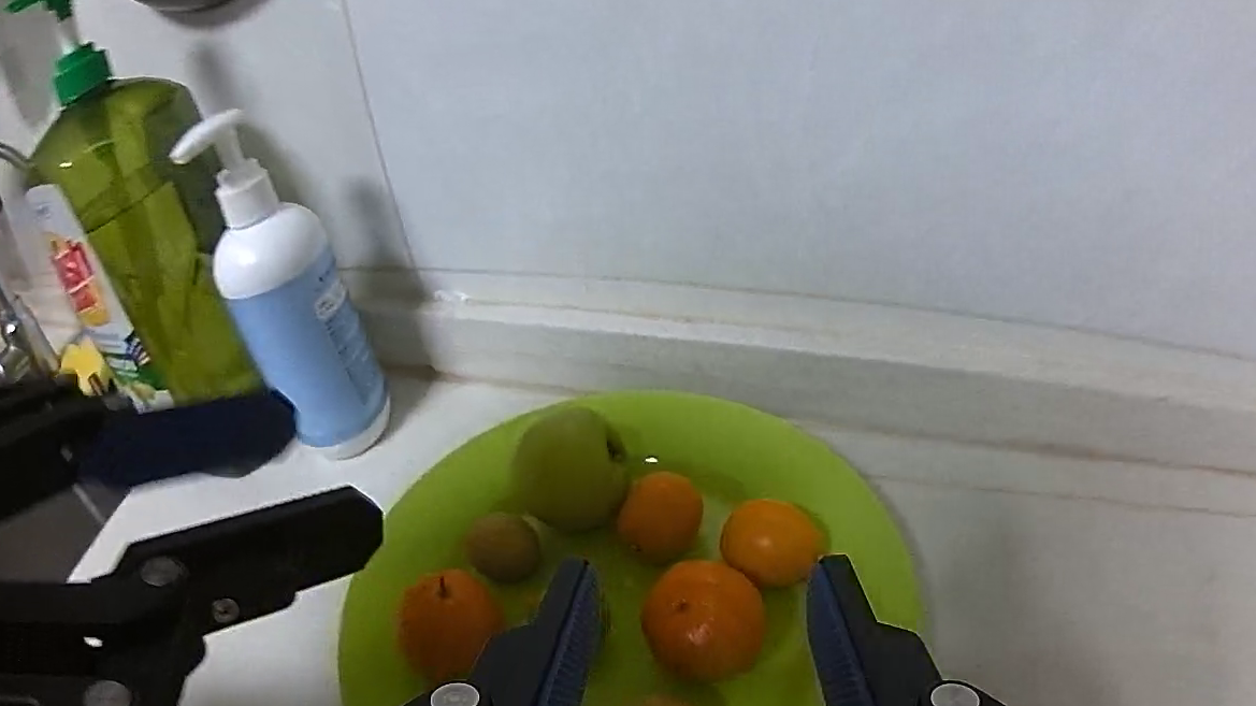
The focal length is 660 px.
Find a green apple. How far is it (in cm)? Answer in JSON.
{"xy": [571, 459], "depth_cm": 25.0}
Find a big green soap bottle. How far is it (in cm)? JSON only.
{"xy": [141, 284], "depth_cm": 22.5}
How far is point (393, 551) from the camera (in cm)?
25.1
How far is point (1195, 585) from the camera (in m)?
0.230
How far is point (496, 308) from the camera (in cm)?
33.4
